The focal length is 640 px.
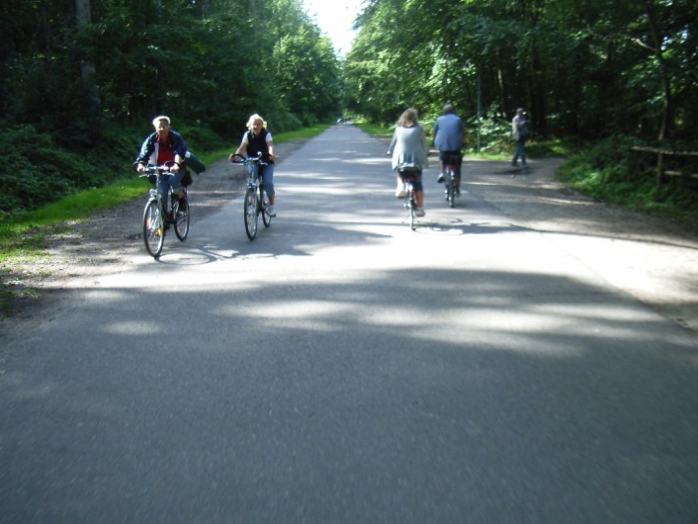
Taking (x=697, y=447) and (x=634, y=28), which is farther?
(x=634, y=28)

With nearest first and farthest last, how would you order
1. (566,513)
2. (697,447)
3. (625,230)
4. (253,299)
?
(566,513) → (697,447) → (253,299) → (625,230)

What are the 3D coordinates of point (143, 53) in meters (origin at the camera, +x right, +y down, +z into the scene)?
(-7.22, -7.33, 22.53)

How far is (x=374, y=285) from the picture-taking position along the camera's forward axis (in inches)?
270

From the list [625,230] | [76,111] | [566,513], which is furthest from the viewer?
[76,111]

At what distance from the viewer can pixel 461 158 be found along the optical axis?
12.4m

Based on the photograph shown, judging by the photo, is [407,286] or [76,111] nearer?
[407,286]

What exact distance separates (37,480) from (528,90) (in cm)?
2968

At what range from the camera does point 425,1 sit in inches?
975

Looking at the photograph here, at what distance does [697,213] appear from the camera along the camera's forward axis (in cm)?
1118

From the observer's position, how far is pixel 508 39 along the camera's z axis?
22220 mm

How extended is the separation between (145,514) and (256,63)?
3450cm

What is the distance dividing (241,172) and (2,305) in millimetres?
14589

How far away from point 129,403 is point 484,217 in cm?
846

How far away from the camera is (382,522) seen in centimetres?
279

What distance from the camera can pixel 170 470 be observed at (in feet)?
10.7

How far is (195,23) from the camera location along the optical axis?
26.2m

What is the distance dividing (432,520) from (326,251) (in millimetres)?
5993

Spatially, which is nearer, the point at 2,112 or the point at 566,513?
the point at 566,513

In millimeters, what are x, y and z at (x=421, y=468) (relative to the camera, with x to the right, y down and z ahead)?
(367, 1037, 3226)

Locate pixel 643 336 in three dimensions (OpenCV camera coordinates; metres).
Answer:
(2.39, 0.61, 5.13)

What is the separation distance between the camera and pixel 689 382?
422cm

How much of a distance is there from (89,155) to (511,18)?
1640 centimetres
